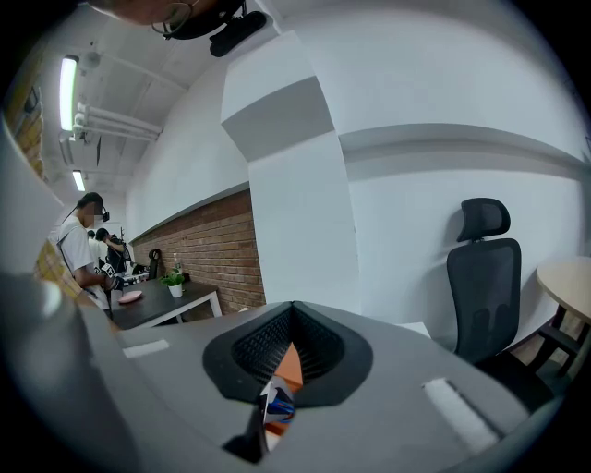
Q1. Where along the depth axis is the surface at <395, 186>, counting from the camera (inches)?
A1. 20.7in

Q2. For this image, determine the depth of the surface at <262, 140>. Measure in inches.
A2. 19.5in

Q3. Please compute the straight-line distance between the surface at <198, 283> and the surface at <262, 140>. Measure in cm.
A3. 133.7cm

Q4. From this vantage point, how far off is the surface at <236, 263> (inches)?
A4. 35.9in

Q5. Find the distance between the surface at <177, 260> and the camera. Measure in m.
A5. 1.246m

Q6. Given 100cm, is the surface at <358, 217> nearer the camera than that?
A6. Yes

